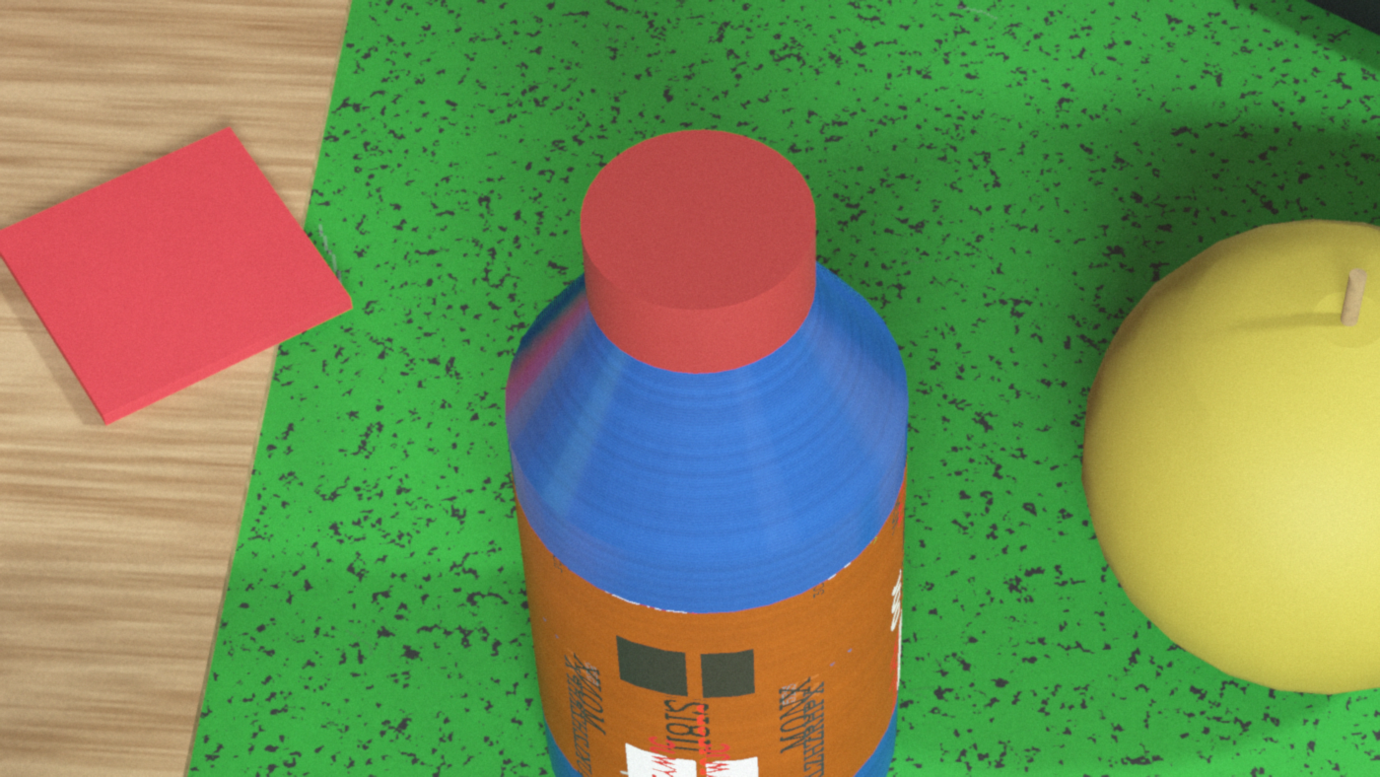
Operator: Tell me by how much the spot at x=498, y=415 is farther from the camera than the spot at x=625, y=379. Measure in mm. Number only.
Robot: 128
Operator: Along the viewing direction, how far away is the bottle at x=711, y=481? Measure in mm. Number only.
Robot: 426
Operator: Is the distance from the camera to the spot at x=1294, y=209 smaller than the distance from the camera to the spot at x=600, y=485? (Y/N)
Robot: N
